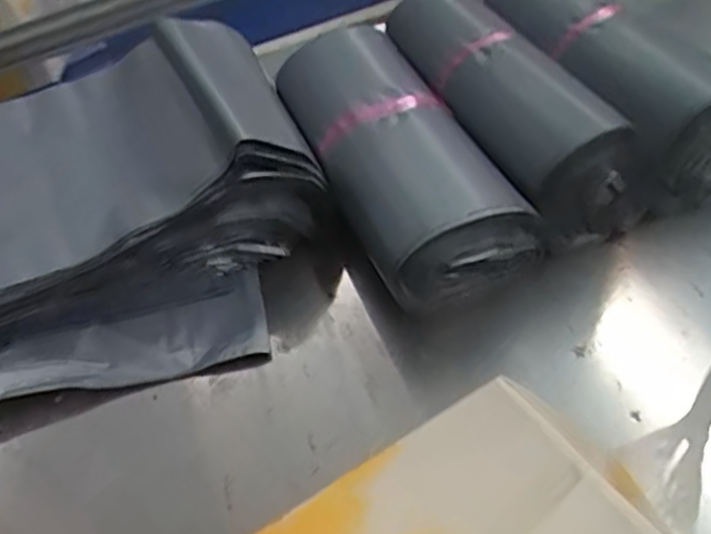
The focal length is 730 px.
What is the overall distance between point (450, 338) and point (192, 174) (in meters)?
0.195

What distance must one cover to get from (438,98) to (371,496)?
352 millimetres

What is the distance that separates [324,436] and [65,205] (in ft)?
0.780

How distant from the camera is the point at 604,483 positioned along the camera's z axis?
0.224 metres

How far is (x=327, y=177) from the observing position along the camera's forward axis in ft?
1.605

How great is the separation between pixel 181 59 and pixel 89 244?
0.188 m

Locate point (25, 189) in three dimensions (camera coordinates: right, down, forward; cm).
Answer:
(-22.9, -5.4, 50.8)

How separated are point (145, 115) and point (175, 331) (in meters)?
0.177

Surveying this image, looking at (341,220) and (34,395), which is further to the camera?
(341,220)

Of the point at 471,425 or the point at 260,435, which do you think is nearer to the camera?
the point at 471,425

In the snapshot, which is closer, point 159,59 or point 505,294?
point 505,294

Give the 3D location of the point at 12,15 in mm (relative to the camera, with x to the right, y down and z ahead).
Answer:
(-442, -323, 943)

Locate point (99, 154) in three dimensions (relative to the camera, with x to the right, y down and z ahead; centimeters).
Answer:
(-18.3, -8.1, 52.5)

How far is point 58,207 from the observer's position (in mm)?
483

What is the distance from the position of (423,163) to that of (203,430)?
8.63 inches

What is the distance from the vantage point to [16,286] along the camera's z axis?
1.449ft

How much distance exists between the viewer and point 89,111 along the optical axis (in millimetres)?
569

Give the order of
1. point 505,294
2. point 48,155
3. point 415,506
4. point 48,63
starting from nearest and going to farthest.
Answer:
point 415,506 < point 505,294 < point 48,155 < point 48,63

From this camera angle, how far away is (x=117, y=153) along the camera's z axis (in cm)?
51.8

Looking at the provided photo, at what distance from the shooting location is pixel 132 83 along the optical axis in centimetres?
56.9

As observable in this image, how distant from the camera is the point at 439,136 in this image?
1.642 ft

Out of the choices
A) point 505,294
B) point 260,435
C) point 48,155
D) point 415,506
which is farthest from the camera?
point 48,155

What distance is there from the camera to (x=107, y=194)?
48.8cm
